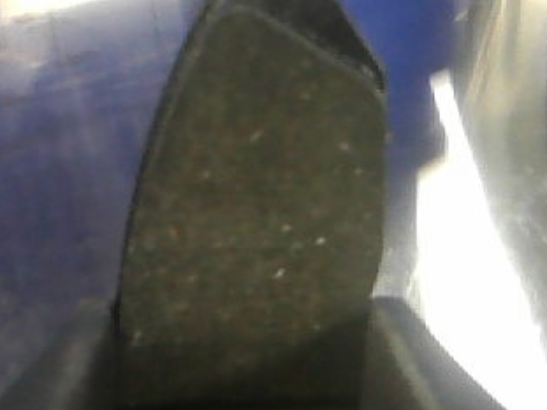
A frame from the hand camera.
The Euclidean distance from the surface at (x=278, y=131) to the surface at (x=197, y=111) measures 11 millimetres.
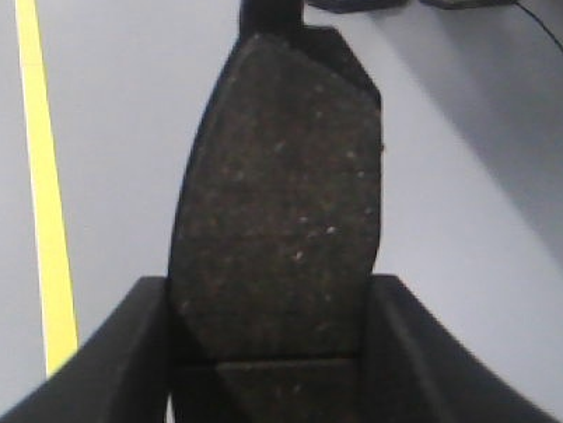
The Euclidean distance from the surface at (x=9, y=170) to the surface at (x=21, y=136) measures 112 millimetres.
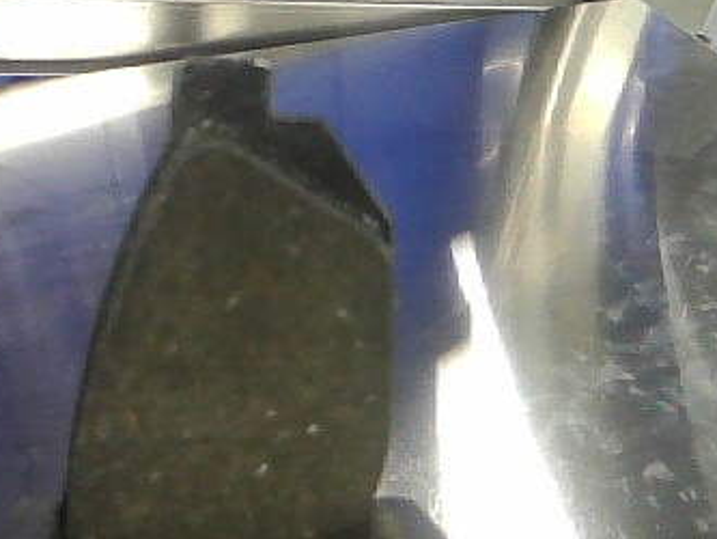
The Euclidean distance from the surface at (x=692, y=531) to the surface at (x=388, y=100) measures 318 millimetres.
